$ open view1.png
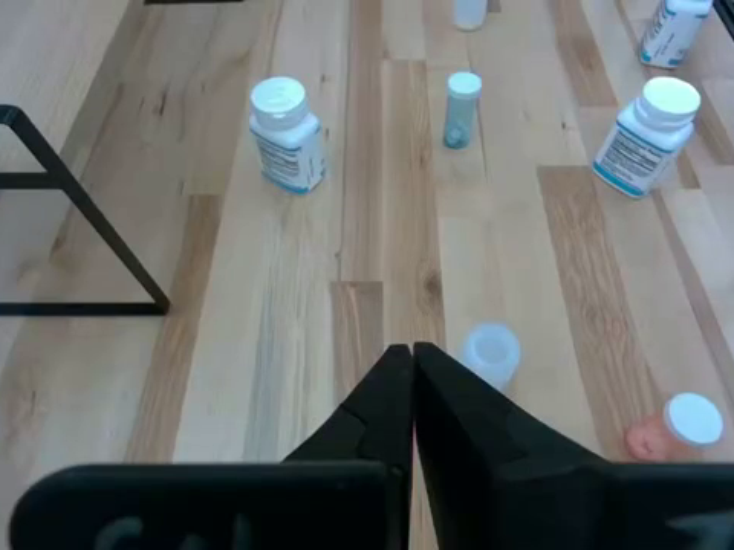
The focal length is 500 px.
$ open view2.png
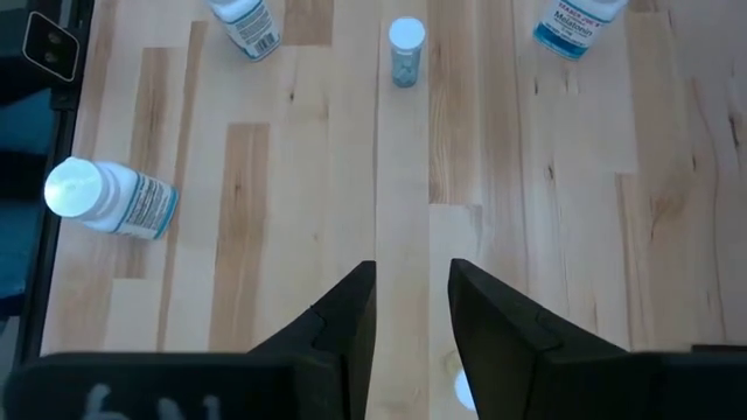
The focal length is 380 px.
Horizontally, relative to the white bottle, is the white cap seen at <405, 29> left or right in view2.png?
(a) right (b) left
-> a
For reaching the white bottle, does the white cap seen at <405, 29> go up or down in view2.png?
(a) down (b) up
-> a
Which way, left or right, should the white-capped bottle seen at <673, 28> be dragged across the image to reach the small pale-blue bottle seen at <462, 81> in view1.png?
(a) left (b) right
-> a
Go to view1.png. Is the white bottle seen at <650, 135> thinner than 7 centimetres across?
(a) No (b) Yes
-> b
